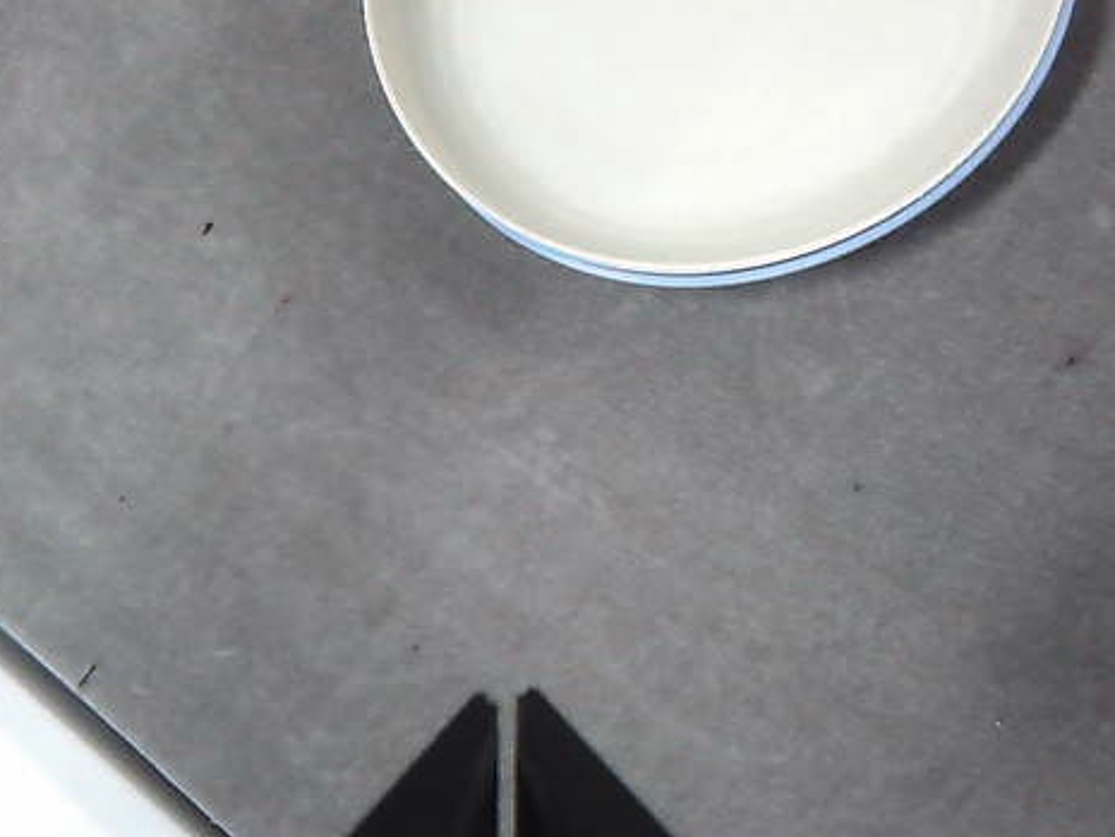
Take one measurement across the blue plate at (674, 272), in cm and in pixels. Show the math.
Physical span ~ 18.4 cm
Edges: (384, 92), (1037, 92)
Span in pixels = 1037 - 384 = 653 px
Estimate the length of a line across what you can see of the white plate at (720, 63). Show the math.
Physical span ~ 18.4 cm
Edges: (384, 92), (1037, 92)
Span in pixels = 1037 - 384 = 653 px
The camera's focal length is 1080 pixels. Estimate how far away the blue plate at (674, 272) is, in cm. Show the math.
Depth = focal length * physical span / span in pixels = 1080 * 18.4 / 653 = 30.4 cm
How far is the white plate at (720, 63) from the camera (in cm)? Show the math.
Depth = focal length * physical span / span in pixels = 1080 * 18.4 / 653 = 30.4 cm
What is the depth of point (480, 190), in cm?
33.0
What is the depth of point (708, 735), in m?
0.301
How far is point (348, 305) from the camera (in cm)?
36.0
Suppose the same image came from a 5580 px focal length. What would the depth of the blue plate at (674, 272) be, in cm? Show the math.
Depth = focal length * physical span / span in pixels = 5580 * 18.4 / 653 = 157.2 cm
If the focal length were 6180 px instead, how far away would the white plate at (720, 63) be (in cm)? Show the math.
Depth = focal length * physical span / span in pixels = 6180 * 18.4 / 653 = 174.1 cm
